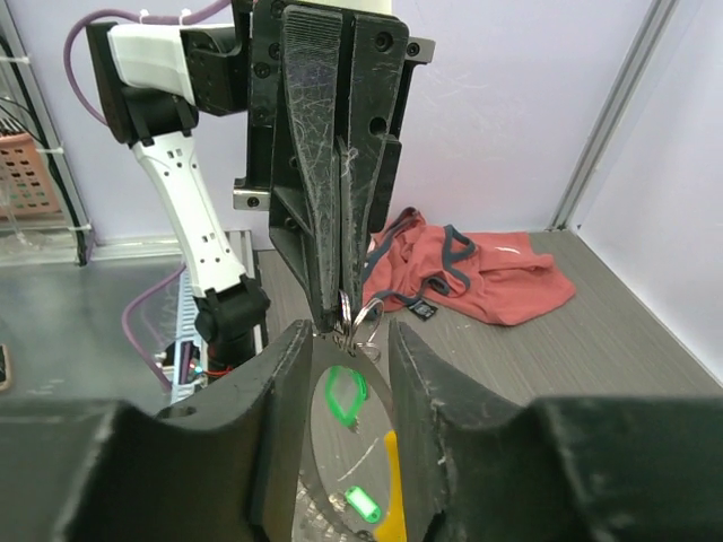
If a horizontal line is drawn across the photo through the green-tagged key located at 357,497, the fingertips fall above it.
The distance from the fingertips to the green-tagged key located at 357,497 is 445 mm.
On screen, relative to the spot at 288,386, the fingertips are higher.
